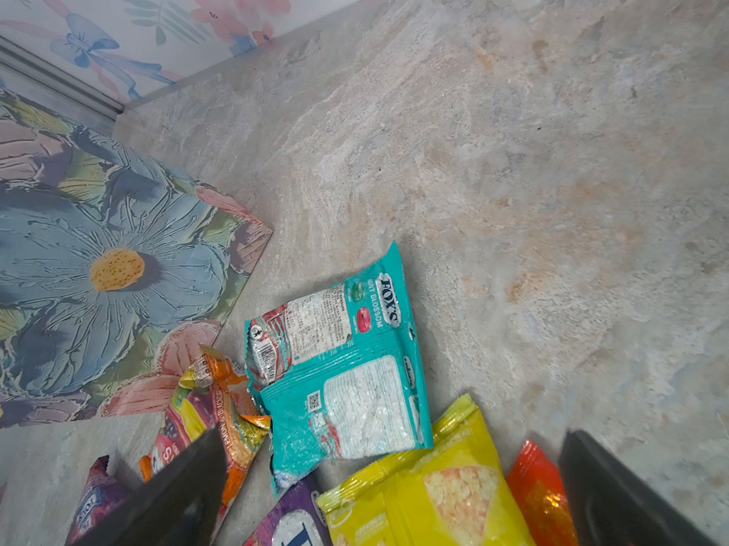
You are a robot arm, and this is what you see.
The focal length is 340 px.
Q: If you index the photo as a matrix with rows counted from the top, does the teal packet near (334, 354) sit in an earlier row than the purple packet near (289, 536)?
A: yes
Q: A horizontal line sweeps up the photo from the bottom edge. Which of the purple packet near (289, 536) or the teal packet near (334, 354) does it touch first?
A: the purple packet
